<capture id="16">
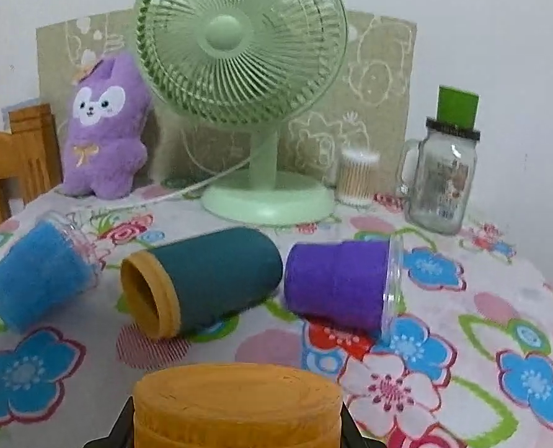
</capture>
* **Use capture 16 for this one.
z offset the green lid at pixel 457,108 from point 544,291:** 6 cm.
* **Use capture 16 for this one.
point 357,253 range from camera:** 26 cm.
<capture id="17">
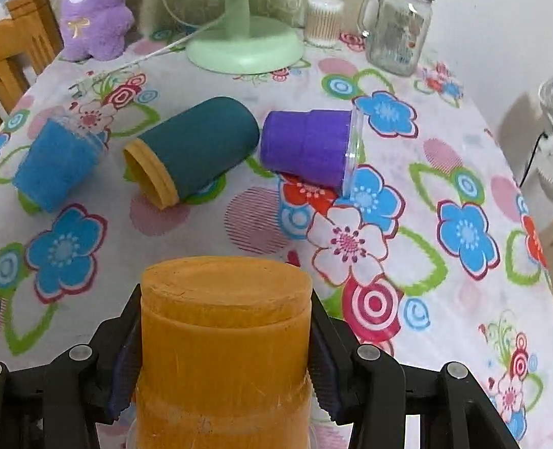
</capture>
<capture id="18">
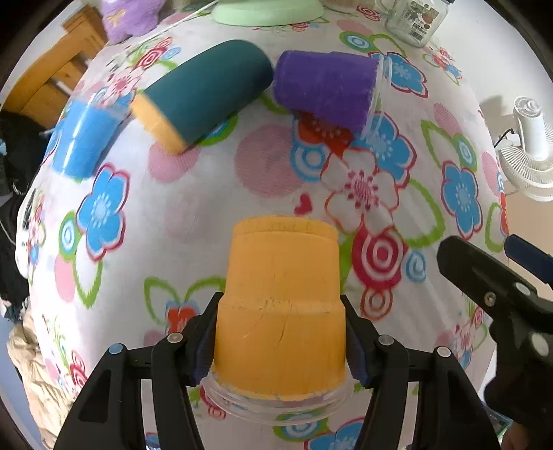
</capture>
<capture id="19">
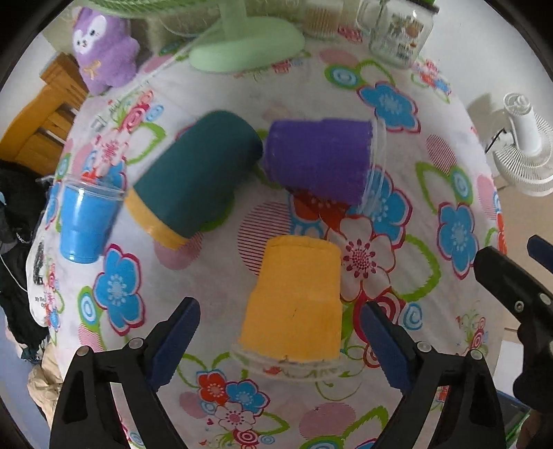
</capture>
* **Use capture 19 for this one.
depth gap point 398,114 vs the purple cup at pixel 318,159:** 7 cm.
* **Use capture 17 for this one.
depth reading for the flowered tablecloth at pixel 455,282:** 25 cm.
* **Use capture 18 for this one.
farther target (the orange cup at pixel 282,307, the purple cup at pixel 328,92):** The purple cup.
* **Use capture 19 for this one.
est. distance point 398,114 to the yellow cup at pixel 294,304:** 25 cm.
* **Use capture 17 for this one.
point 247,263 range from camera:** 12 cm.
